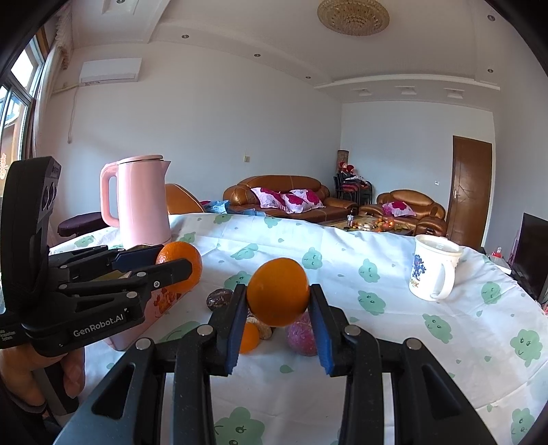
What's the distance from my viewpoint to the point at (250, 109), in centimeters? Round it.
Around 280 centimeters.
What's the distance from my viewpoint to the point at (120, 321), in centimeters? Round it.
Around 8 centimeters.
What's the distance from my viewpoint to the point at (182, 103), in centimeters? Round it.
Around 213 centimeters.
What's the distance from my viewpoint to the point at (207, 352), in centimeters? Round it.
Around 7 centimeters.
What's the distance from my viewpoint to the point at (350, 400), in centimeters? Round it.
Around 4 centimeters.
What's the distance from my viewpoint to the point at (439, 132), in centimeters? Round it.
Around 276 centimeters.
